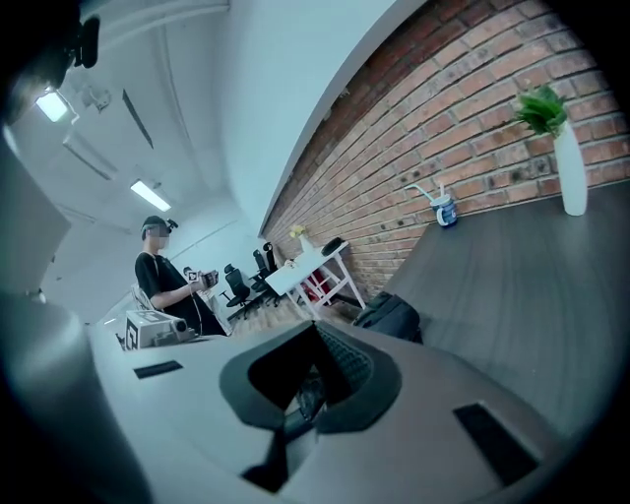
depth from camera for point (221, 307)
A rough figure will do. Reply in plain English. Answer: I'd estimate 11 ft.
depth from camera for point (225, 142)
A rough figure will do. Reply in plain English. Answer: I'd estimate 6 ft.
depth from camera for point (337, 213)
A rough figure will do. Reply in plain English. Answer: I'd estimate 3 ft.
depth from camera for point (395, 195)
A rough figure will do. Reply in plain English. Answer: I'd estimate 2 ft.
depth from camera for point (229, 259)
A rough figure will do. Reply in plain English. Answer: I'd estimate 11 ft.
